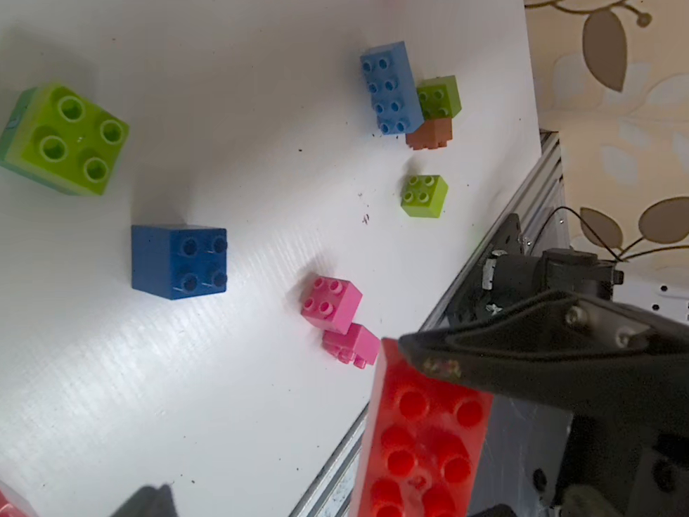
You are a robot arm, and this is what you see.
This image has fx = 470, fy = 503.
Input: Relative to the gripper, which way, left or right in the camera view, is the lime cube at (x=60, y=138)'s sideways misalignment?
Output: left
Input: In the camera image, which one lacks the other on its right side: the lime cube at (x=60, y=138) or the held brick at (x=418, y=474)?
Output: the held brick
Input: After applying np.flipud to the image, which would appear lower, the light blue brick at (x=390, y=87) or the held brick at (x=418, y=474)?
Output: the light blue brick
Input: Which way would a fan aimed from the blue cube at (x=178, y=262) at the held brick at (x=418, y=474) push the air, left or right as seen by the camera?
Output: right
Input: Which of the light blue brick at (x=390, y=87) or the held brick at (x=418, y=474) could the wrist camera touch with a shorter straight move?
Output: the held brick
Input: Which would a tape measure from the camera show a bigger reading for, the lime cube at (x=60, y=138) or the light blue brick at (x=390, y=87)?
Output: the light blue brick
